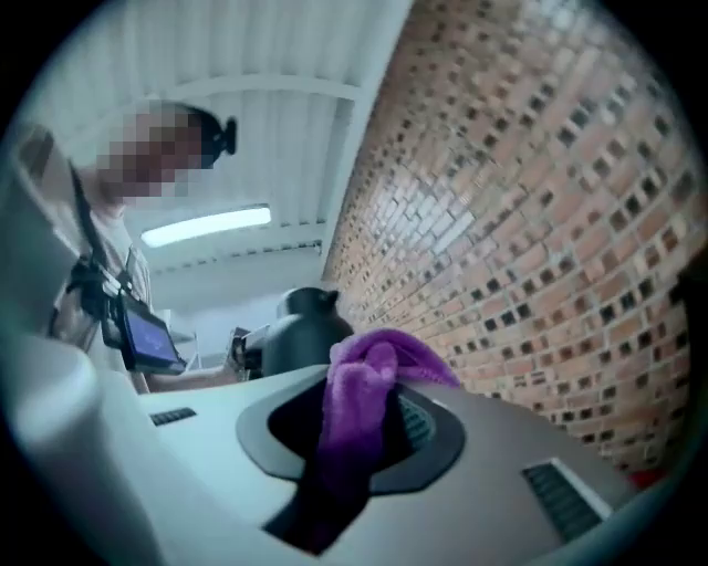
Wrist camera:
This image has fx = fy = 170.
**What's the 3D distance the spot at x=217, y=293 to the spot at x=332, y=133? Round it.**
8 ft

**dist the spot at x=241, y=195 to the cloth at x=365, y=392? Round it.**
6 ft

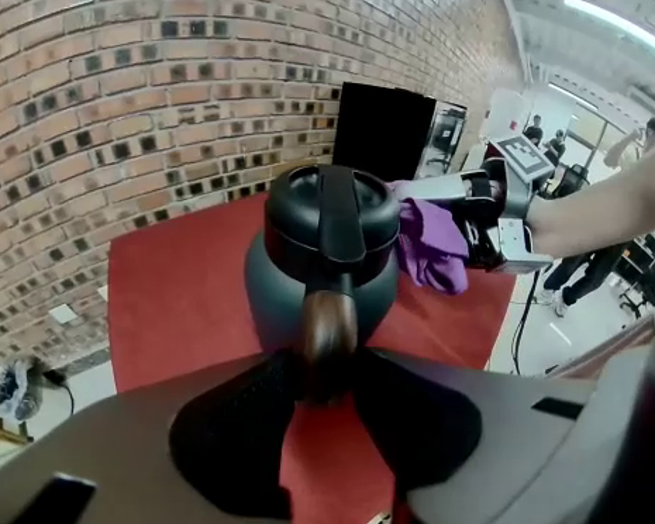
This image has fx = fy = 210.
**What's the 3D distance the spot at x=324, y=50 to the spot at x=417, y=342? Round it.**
3 ft

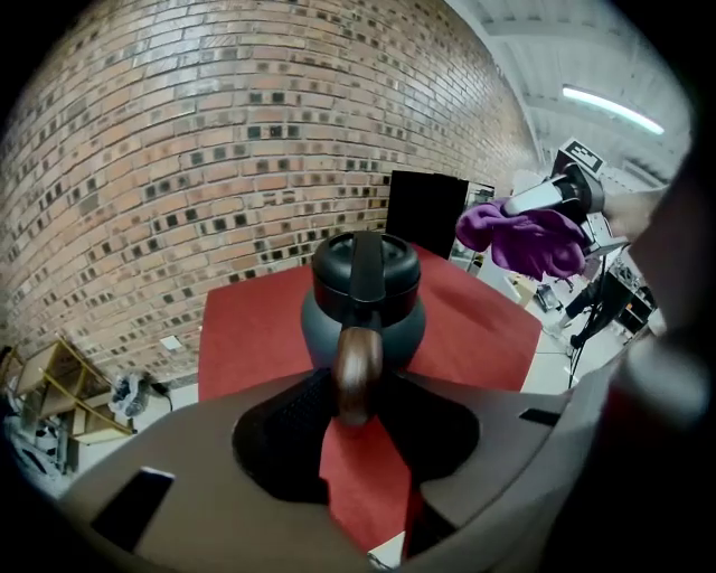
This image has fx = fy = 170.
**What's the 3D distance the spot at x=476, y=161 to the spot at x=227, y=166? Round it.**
6 ft

